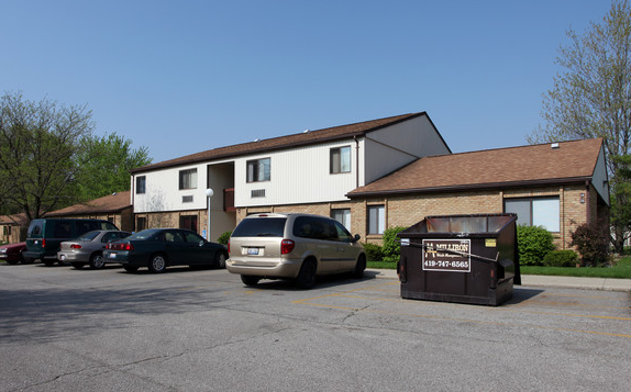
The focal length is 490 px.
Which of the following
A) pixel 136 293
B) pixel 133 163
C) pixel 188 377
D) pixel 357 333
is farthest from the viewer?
pixel 133 163

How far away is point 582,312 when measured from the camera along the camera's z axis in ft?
27.7

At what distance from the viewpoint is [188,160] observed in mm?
32857

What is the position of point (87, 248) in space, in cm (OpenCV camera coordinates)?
(-866, 200, 1863)

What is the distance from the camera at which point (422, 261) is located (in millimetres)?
9789

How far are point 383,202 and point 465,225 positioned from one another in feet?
38.1

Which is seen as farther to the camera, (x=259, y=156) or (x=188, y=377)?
(x=259, y=156)

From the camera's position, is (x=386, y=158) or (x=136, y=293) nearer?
(x=136, y=293)

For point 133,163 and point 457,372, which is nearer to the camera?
point 457,372

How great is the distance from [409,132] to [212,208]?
13468 mm

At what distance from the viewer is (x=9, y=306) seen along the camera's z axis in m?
9.26

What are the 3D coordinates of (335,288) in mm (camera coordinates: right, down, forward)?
(511, 2310, 12262)

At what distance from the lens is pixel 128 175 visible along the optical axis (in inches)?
2730

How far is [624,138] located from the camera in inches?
1161

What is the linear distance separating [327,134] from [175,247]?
1327 cm

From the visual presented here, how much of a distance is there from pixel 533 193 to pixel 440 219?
9240 mm

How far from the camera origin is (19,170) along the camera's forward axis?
104 feet

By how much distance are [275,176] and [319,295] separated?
17.5 metres

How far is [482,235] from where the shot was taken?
898 cm

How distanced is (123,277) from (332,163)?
12726 millimetres

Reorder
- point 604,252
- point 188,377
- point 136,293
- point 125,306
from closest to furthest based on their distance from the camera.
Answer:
point 188,377, point 125,306, point 136,293, point 604,252

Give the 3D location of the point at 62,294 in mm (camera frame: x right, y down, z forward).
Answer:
(-5736, 2239, 11126)

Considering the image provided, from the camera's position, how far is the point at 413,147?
2864 cm
